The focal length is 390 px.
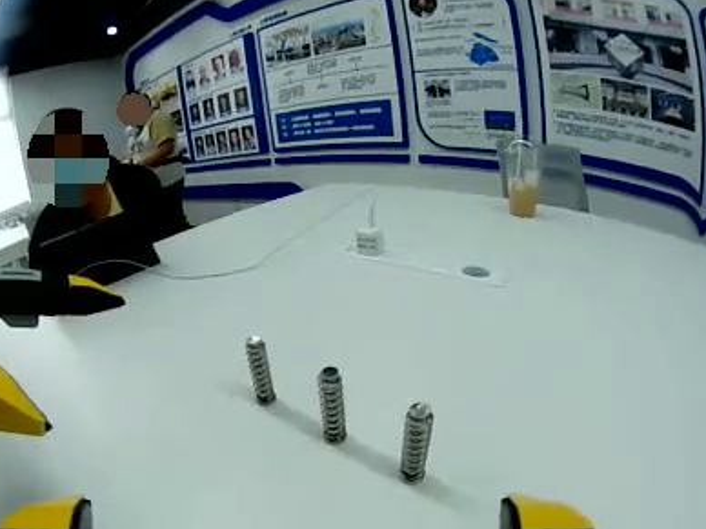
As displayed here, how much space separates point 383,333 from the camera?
0.382 meters

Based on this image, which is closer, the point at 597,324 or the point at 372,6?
the point at 597,324

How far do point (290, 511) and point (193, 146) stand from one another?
396.3cm

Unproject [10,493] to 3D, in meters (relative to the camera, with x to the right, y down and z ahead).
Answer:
(-0.262, 0.168, 0.163)

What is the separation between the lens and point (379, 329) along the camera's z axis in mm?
388

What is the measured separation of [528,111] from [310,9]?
162.2 centimetres

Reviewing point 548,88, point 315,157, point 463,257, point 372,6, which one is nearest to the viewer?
point 463,257

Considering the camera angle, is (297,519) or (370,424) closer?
(297,519)

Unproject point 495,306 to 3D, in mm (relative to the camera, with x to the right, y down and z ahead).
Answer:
(168, 44, 425)

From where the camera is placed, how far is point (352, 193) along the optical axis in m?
1.135

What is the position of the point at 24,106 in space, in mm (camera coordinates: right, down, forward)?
(-3650, -2093, 2957)

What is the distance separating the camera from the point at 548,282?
0.483 m

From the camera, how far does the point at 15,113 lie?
288.3cm

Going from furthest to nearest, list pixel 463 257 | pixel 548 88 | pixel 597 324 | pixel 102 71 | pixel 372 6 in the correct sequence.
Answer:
pixel 102 71
pixel 372 6
pixel 548 88
pixel 463 257
pixel 597 324

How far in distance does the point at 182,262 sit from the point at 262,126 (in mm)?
2621

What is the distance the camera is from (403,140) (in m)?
2.370

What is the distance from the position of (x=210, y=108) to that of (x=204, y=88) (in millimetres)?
216

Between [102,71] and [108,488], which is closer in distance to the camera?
[108,488]

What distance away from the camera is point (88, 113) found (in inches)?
144.51

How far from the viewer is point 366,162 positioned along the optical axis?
2.589 meters

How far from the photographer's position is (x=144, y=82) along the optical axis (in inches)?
144.83

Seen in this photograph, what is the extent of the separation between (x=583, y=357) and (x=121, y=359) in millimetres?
483

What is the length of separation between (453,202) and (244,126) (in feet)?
8.654
